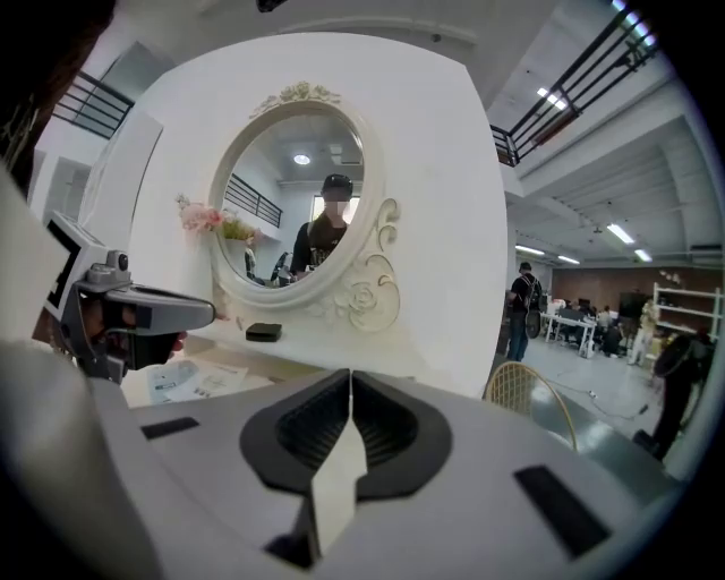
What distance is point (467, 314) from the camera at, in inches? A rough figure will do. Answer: 15
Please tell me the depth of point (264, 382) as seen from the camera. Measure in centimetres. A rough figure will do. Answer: 31
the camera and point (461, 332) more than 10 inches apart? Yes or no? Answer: Yes.
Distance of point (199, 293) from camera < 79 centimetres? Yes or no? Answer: Yes.
